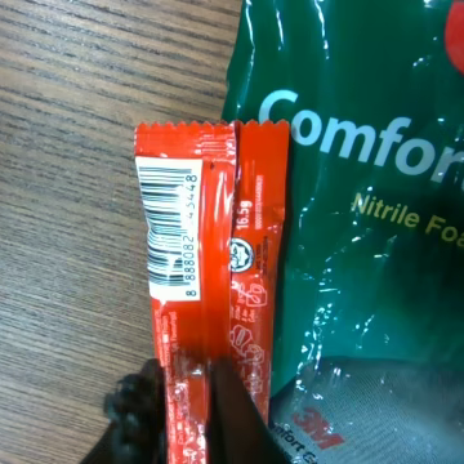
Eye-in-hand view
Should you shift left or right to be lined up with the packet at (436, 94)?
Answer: right
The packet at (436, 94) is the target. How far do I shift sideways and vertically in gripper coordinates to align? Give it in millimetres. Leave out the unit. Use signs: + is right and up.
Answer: (45, 62)
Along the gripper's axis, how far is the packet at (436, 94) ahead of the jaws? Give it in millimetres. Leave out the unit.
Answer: 8
